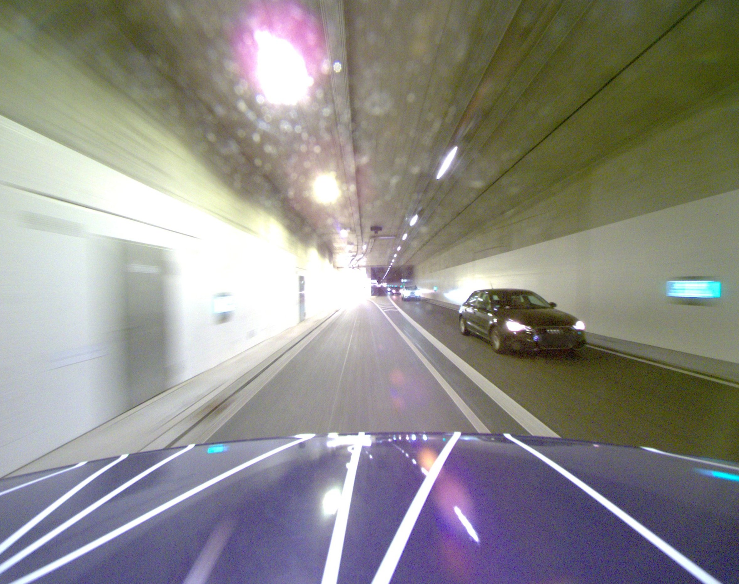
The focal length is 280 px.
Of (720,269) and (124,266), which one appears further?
(720,269)

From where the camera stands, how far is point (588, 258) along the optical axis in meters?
8.41

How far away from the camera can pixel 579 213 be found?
8.73 meters

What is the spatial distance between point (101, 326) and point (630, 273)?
1021 centimetres

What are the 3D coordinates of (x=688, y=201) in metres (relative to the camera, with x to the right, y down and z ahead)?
(6.29, -1.78, 5.76)

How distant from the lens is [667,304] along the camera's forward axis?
6195mm

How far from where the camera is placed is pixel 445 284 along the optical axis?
25.9 metres

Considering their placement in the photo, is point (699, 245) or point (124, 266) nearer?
point (124, 266)

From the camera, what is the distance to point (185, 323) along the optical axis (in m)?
4.75

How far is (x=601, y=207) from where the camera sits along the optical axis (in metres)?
7.89

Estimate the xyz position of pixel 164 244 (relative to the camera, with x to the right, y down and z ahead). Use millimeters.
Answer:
(-3142, -728, 4262)

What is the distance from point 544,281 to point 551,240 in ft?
4.90

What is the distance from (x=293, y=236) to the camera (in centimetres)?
1198

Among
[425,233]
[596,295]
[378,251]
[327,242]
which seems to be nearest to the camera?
[596,295]

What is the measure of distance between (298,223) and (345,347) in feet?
23.7

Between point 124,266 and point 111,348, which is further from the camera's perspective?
point 124,266

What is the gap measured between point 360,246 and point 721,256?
61.7ft

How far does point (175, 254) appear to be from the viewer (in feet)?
14.8

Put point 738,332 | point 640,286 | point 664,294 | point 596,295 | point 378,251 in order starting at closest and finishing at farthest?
1. point 738,332
2. point 664,294
3. point 640,286
4. point 596,295
5. point 378,251

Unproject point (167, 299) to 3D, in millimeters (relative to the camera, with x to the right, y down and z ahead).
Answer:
(-3153, 110, 4337)

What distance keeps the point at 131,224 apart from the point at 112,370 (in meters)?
1.85

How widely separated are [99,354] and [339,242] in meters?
18.5

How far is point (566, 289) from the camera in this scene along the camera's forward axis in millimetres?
9343
